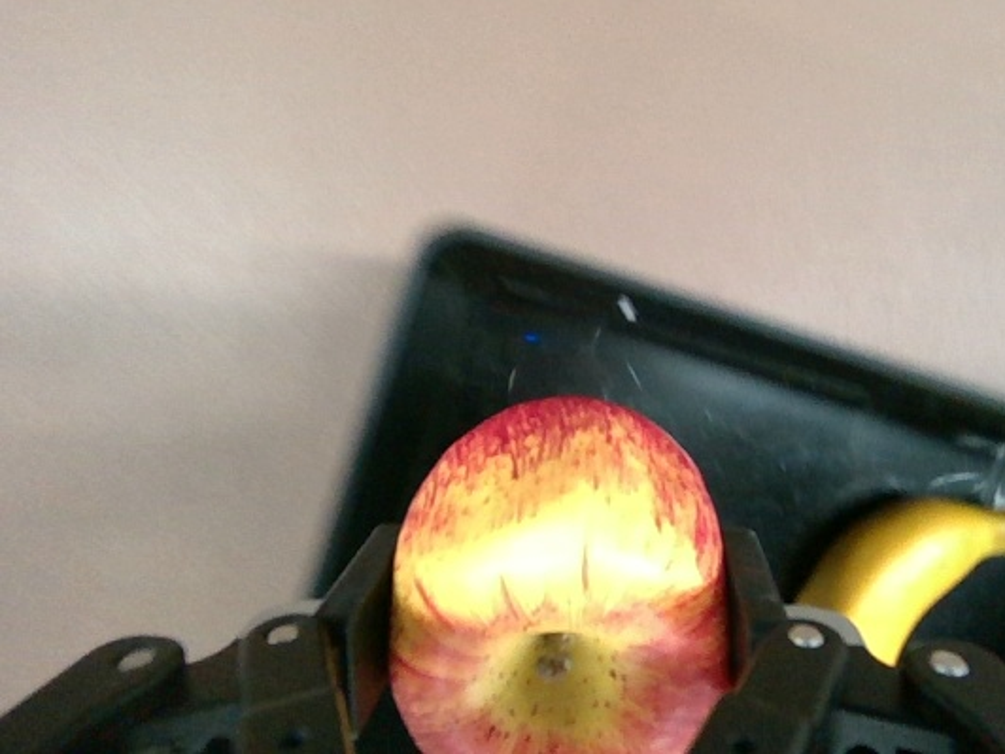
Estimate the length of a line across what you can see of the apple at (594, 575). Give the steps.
Real size ~ 6.0 cm
Endpoints: (393, 575), (722, 575)
Size in pixels = 722 - 393 = 329 px
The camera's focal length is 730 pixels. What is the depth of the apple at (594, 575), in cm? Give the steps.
Distance = focal length * real size / size in pixels = 730 * 6.0 / 329 = 13.3 cm
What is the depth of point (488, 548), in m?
0.130
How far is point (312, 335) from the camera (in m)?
0.302
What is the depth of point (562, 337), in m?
0.308
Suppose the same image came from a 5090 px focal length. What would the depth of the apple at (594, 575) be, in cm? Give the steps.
Distance = focal length * real size / size in pixels = 5090 * 6.0 / 329 = 92.8 cm
